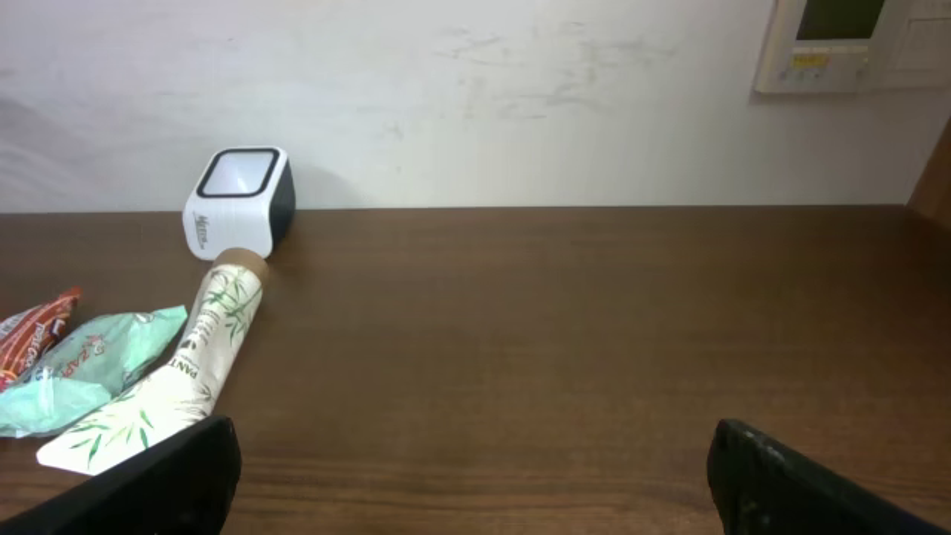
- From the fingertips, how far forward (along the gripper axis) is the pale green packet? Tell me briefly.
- 7.1 inches forward.
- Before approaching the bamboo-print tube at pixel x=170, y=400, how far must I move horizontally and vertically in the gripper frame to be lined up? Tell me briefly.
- Go 7.2 inches left and 4.8 inches down.
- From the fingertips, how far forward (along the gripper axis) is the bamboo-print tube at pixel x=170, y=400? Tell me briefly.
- 6.2 inches forward.
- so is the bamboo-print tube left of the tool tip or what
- yes
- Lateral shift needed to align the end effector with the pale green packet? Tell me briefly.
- Estimate: 9.7 inches left.
